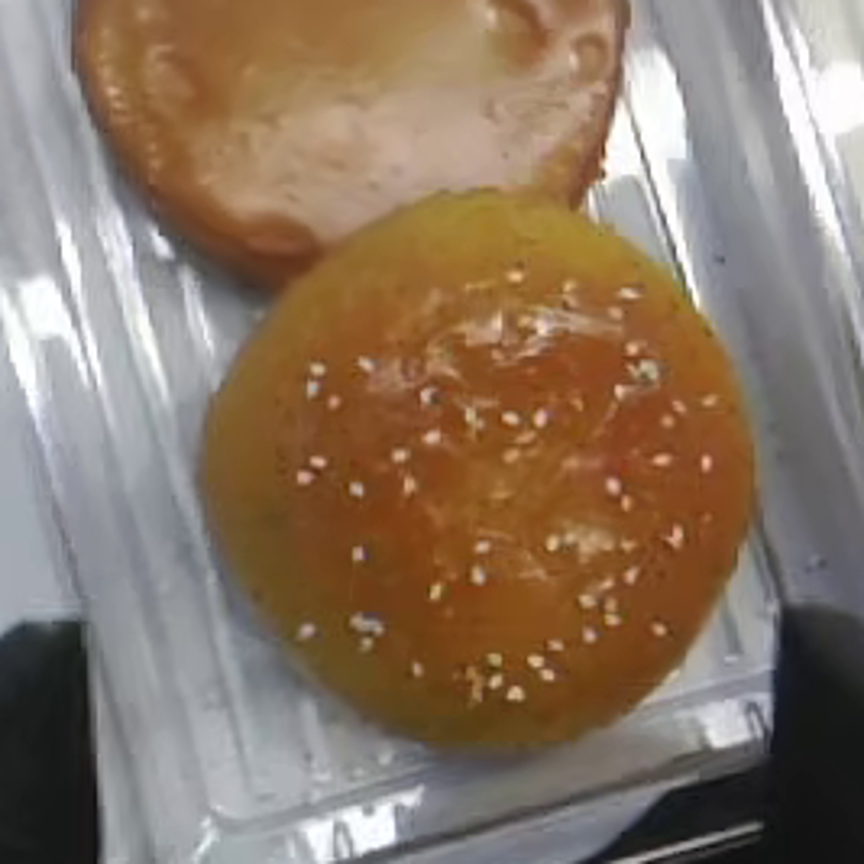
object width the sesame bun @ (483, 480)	83 millimeters
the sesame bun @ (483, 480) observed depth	231 millimeters
